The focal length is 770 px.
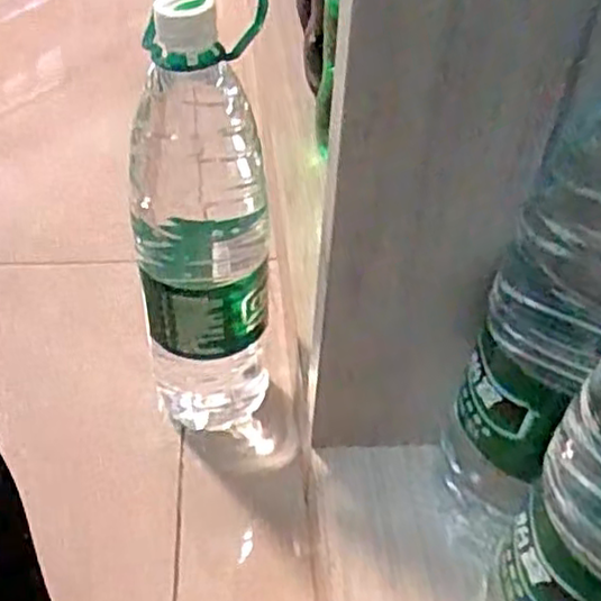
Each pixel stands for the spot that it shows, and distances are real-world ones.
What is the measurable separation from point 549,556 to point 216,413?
329 mm

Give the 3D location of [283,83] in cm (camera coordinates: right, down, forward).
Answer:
(-1.9, -23.0, 82.4)

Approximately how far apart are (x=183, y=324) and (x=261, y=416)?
0.530 feet

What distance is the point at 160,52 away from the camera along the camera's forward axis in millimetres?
407

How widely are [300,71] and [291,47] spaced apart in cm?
4.3

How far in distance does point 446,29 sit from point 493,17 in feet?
0.061

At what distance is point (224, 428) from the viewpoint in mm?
598

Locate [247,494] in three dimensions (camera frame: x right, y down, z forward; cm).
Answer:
(-4.1, 14.8, 58.8)

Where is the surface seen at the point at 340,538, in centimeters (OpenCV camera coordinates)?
(2.3, 14.1, 46.6)

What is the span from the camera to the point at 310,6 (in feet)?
2.446

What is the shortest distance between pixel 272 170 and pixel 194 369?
8.07 inches

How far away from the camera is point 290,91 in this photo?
838 millimetres

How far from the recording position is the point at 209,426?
1.954 feet

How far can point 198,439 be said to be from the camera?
594mm

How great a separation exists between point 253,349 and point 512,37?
315 mm

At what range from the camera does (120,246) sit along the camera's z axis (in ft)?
2.354

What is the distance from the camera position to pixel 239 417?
600mm

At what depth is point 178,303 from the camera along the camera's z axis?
19.11 inches
